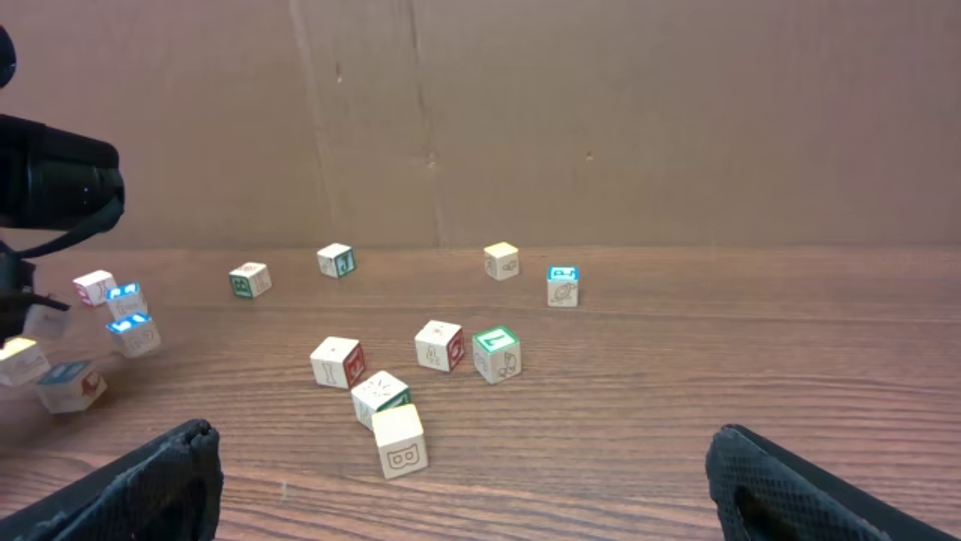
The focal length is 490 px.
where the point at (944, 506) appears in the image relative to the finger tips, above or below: below
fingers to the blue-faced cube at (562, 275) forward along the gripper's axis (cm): 37
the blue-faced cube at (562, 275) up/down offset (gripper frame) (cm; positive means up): -14
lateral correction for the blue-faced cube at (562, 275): right
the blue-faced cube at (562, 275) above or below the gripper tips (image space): above
